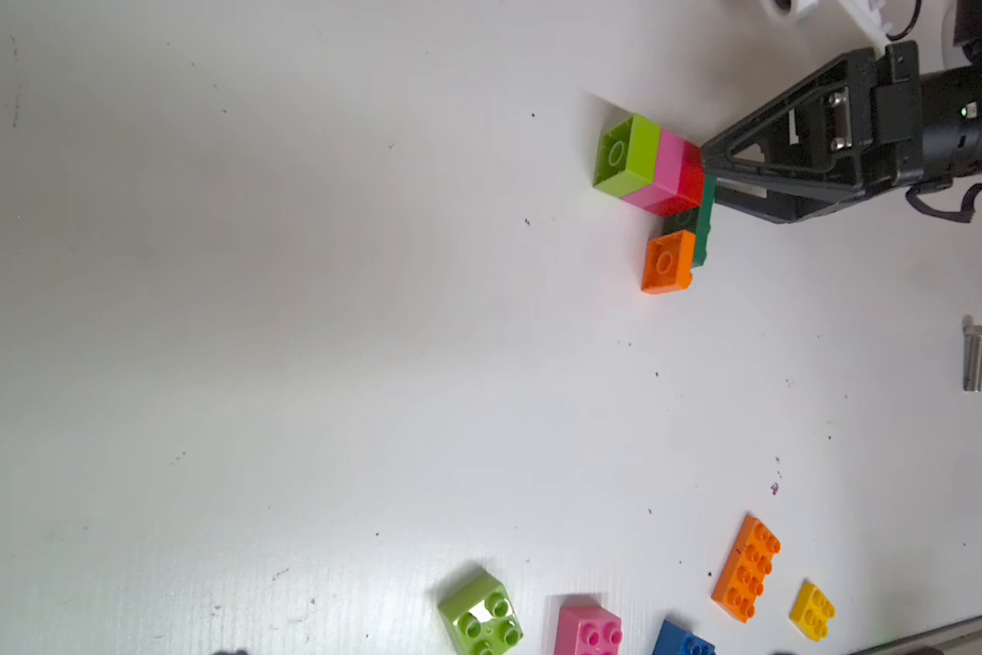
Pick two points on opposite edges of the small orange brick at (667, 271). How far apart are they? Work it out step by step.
Actual size ≈ 3.5 cm
Opposite edges: (665, 292), (673, 233)
Apparent size = √((673 − 665)² + (292 − 233)²) = 60 px
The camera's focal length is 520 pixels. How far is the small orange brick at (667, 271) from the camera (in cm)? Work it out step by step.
Distance from the camera = focal length × actual size / apparent size = 520 × 3.5 / 60 = 30.3 cm
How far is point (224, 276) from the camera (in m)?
0.22
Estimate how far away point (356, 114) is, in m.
0.24
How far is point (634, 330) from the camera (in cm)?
32.5
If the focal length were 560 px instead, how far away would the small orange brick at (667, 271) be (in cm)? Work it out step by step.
Distance from the camera = focal length × actual size / apparent size = 560 × 3.5 / 60 = 32.7 cm
